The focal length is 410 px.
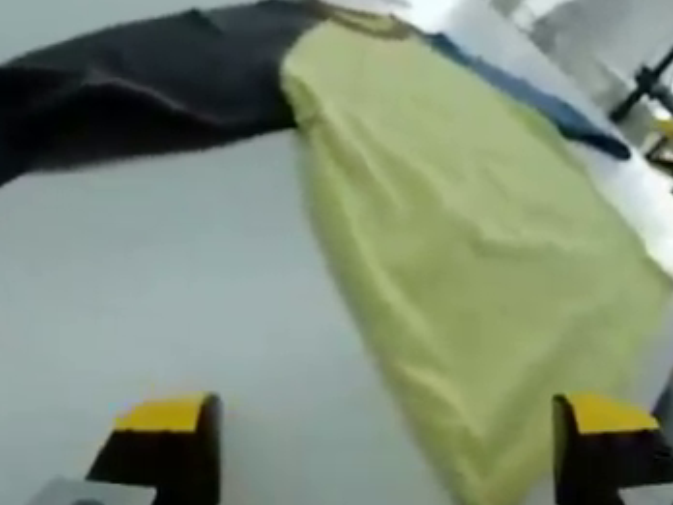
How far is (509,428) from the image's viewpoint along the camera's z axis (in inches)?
6.55

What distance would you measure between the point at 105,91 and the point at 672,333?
455 mm

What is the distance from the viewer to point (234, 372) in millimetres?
139

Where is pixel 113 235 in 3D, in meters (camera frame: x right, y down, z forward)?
(-0.090, -0.006, 0.148)

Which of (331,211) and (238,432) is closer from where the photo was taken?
(238,432)

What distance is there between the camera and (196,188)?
178mm

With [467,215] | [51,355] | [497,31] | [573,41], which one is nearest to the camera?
[51,355]

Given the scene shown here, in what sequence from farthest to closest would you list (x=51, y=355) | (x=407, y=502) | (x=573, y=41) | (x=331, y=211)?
(x=573, y=41), (x=331, y=211), (x=407, y=502), (x=51, y=355)

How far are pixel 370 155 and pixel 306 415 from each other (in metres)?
0.149

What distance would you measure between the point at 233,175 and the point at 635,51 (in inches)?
186.96

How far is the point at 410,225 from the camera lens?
21.6 cm

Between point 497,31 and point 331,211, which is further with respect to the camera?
point 497,31

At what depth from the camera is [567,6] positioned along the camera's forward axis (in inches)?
134.52

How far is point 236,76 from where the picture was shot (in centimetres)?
23.0

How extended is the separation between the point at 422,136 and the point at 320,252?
0.461 ft

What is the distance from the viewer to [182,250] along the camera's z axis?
0.516ft

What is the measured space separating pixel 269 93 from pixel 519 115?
291 mm

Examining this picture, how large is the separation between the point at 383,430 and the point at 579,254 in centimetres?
22.5

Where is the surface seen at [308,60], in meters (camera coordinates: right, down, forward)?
(-0.023, -0.137, 0.274)

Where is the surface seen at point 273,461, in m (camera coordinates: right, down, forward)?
(-0.023, 0.071, 0.126)

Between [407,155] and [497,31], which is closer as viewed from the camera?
[407,155]

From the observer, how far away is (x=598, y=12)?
10.762ft

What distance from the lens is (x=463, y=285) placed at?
207 millimetres
